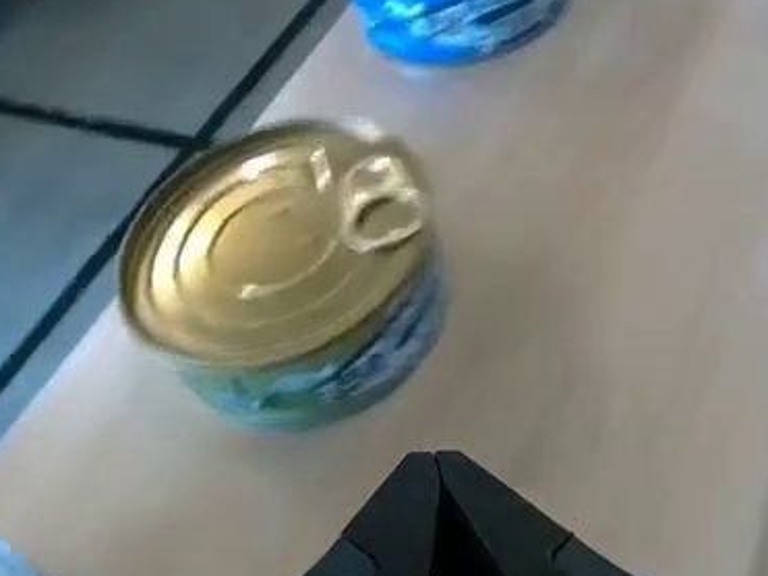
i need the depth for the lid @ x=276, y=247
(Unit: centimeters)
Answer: 17.4
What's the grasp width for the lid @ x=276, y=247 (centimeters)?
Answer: 8.4
